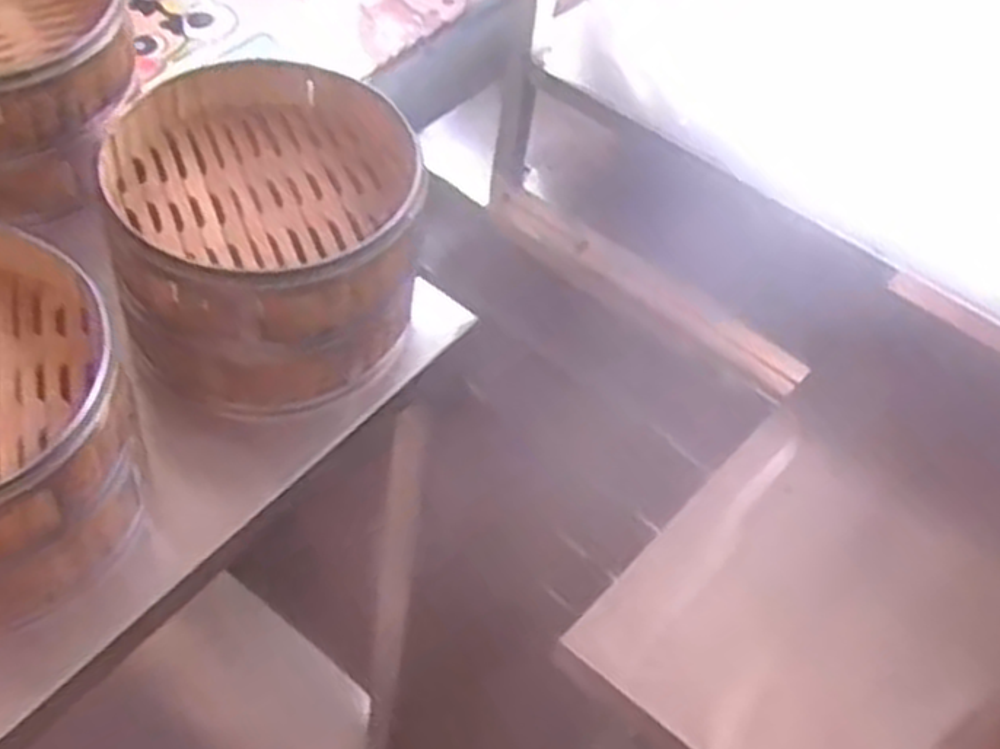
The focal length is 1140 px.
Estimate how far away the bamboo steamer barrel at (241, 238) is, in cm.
78.8
